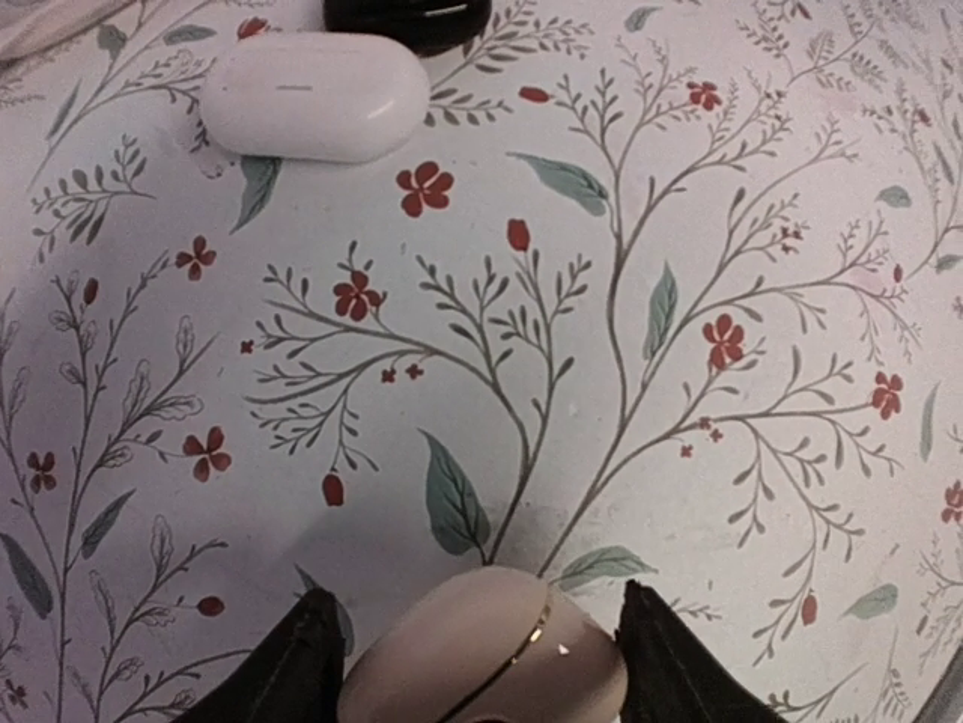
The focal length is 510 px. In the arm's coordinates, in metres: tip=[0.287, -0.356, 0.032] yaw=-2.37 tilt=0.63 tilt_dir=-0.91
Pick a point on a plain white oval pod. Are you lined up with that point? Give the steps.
Plain white oval pod: at (319, 97)
Spot straight below the gripper: (478, 615)
Gap right in the image ≈ -0.041 m
Gap up in the image ≈ 0.120 m
Image right, in the arm's axes = (cos(yaw), sin(yaw)) = (cos(-2.37), sin(-2.37)) = (-0.717, -0.697)
Image up, in the arm's axes = (-sin(yaw), cos(yaw)) = (0.697, -0.717)
Move = gap right × image right + gap up × image up = -0.041 × (-0.717, -0.697) + 0.120 × (0.697, -0.717) = (0.113, -0.057) m
New position = tip + move = (0.287, -0.356) + (0.113, -0.057) = (0.400, -0.413) m
Length of the move = √(0.113² + (-0.057)²) = 0.127 m
Lined up (within 0.02 m)? 0.127 ≥ 0.02, so no
